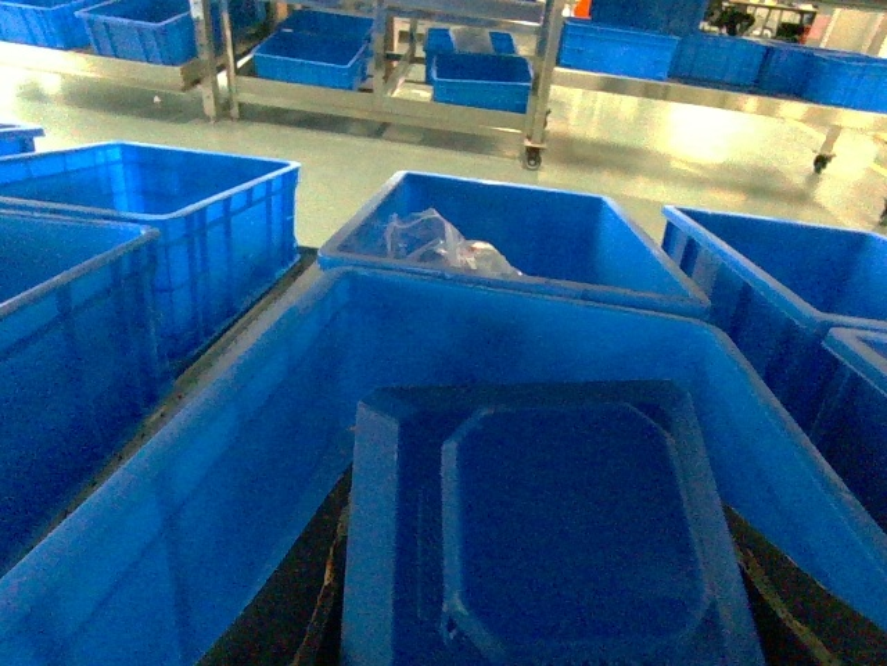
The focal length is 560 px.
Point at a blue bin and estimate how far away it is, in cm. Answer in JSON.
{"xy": [599, 260], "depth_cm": 83.2}
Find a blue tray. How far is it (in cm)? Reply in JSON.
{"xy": [155, 565], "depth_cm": 23.7}
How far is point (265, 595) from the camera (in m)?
0.065
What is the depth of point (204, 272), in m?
0.634
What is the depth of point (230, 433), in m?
0.293
